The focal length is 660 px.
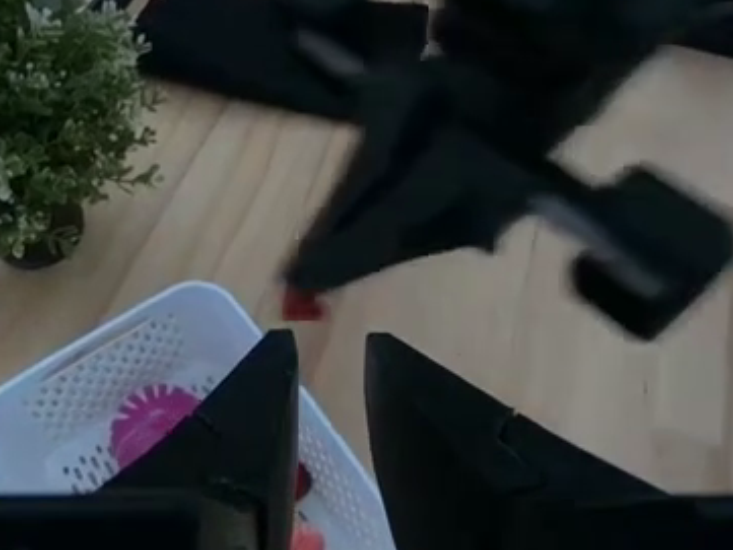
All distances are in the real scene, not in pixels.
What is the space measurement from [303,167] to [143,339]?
0.656 ft

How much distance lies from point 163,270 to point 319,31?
238mm

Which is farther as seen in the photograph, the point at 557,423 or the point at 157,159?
the point at 157,159

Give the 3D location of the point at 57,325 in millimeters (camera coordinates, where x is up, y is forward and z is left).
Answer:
(-34, 407, 201)

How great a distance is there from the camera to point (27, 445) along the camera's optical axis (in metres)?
0.337

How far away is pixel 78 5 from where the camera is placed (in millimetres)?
320

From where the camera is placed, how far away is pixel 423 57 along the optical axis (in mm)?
242

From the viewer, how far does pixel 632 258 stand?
21.3cm

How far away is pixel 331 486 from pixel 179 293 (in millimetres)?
129

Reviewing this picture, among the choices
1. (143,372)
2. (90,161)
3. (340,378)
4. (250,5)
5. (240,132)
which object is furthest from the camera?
(250,5)

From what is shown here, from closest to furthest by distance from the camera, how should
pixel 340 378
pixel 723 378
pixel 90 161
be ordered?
pixel 90 161 < pixel 340 378 < pixel 723 378

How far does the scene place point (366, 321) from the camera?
440 mm

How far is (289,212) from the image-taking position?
475mm

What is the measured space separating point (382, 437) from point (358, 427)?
31.6 cm

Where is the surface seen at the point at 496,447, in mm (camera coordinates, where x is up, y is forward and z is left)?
(-18, 70, -13)

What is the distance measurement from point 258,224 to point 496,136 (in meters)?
0.274

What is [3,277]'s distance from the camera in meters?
0.418

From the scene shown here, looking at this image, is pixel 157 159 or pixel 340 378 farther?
pixel 157 159

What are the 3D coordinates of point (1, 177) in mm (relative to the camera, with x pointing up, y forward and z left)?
(42, 264, 158)

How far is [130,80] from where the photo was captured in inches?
13.28

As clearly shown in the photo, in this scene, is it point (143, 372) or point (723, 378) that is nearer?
point (143, 372)

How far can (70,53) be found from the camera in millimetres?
310

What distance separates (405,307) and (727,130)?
1.055 ft
